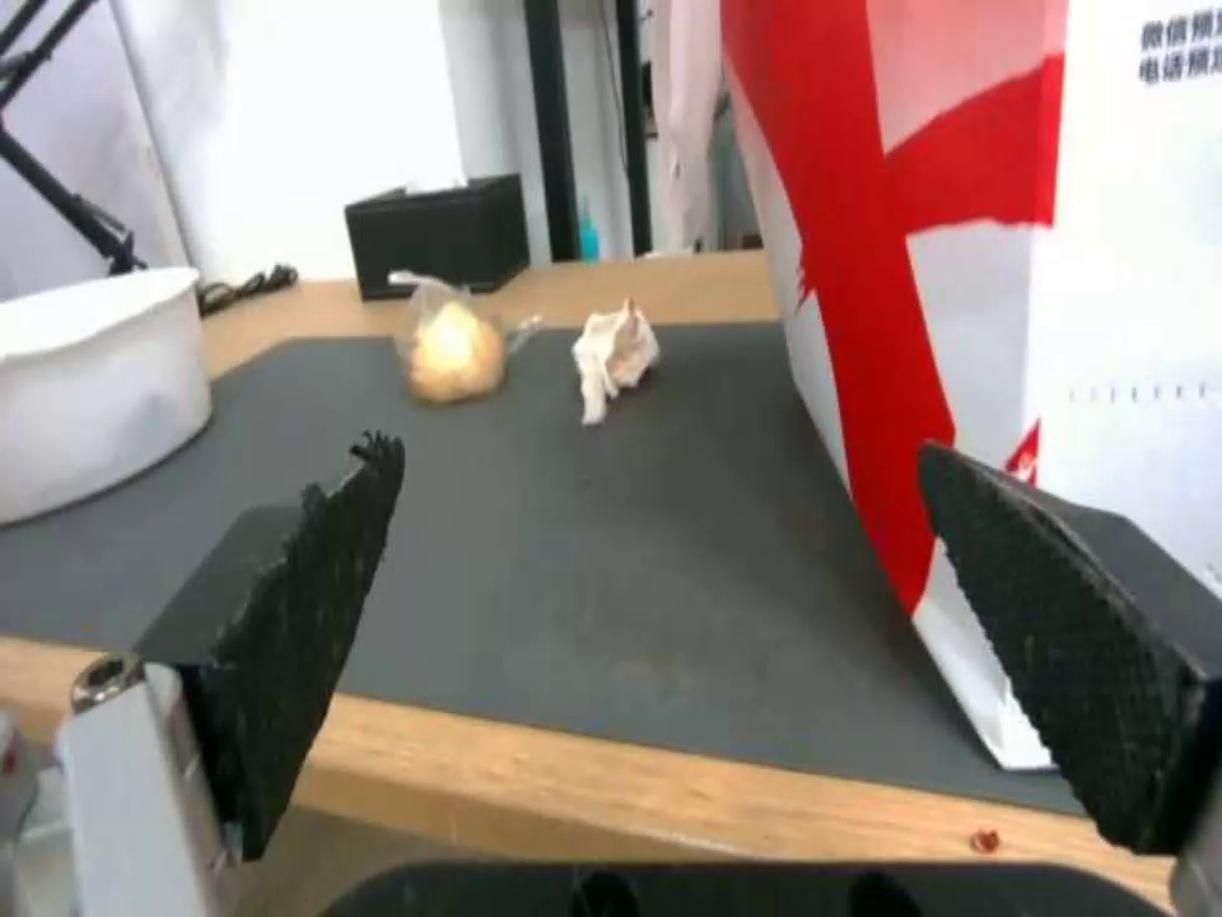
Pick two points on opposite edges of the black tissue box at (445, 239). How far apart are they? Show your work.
True size ≈ 22.7 cm
Opposite edges: (352, 252), (524, 229)
Size in the image = √((524 − 352)² + (252 − 229)²) = 174 px
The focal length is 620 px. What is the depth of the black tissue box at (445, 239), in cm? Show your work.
Depth = focal length × true size / size in the image = 620 × 22.7 / 174 = 80.9 cm
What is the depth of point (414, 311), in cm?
51.4
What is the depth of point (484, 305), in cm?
74.8
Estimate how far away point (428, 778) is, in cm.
24.1
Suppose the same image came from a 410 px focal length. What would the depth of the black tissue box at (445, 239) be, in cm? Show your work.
Depth = focal length × true size / size in the image = 410 × 22.7 / 174 = 53.5 cm
